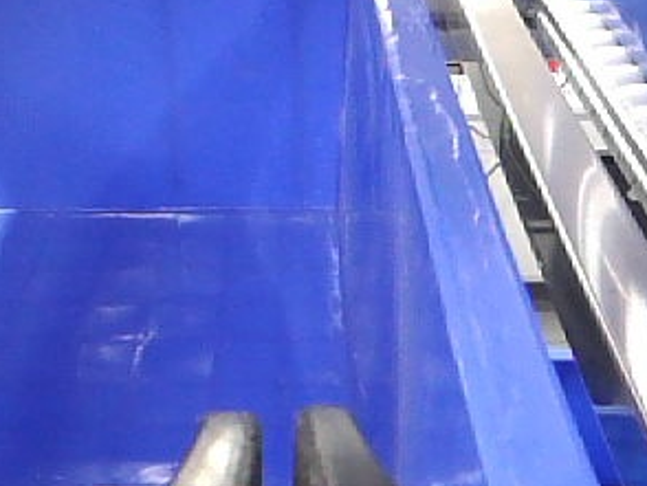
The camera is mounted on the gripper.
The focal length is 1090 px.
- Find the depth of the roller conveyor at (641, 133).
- 28.1 in
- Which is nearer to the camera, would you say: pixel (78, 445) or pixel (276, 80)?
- pixel (78, 445)
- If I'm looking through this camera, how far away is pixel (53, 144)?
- 22.7 in
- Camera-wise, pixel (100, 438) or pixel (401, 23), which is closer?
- pixel (401, 23)
